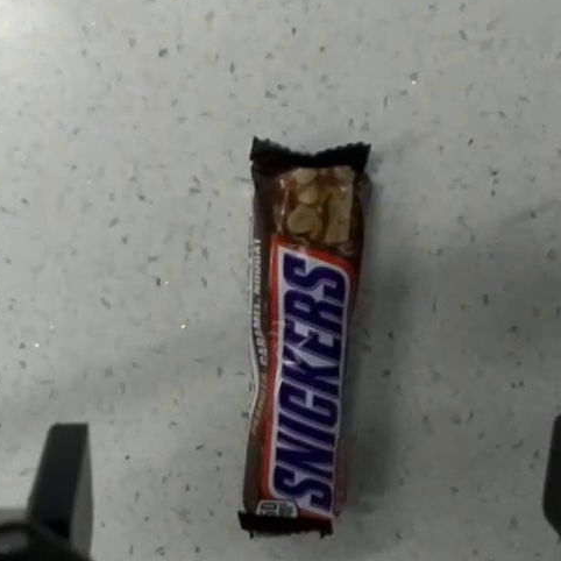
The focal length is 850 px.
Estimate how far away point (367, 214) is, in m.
0.26
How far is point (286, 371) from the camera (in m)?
0.25
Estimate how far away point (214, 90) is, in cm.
25.7
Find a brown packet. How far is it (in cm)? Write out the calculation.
Location: (309, 183)
Endpoints: (252, 336), (348, 340)
Apparent size = √((348 − 252)² + (340 − 336)²) = 96 px
Physical size ≈ 2.8 cm
Distance from the camera = focal length × physical size ÷ apparent size = 850 × 2.8 ÷ 96 = 24.8 cm
